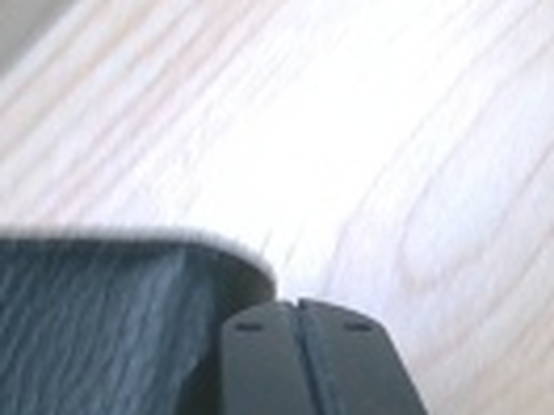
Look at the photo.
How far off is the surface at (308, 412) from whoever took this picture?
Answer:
0.081m
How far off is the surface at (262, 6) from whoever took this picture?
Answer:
0.157m
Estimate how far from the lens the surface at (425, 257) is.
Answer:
0.129m
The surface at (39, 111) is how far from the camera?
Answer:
0.151m
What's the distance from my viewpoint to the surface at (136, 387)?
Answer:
0.093m
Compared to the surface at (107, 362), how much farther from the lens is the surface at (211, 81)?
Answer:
0.051m
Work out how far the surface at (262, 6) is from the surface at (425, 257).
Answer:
0.054m
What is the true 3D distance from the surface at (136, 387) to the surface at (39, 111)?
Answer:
0.072m
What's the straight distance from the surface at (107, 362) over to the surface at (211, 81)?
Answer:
0.064m
